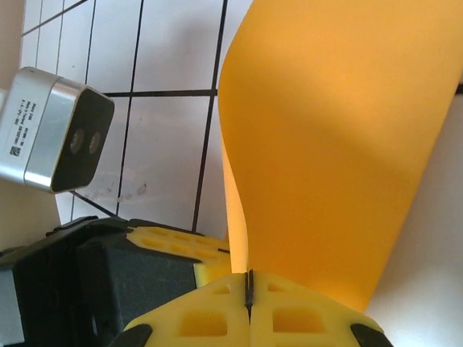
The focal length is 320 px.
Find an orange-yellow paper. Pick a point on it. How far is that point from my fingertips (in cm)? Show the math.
Where the fingertips would meet: pixel (249, 290), depth ≈ 9.3 cm
Orange-yellow paper: pixel (344, 65), depth ≈ 11.5 cm
Forward = object depth - fingertip depth = 11.5 - 9.3 = 2.2 cm
Right of the fingertips ≈ 3.5 cm
Down from the fingertips ≈ -7.4 cm
Straight-line distance = √(forward² + right² + down²) = √(2.2² + 3.5² + (-7.4)²) = 8.5 cm
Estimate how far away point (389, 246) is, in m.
0.11
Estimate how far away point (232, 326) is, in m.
0.06
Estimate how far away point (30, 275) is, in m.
0.10
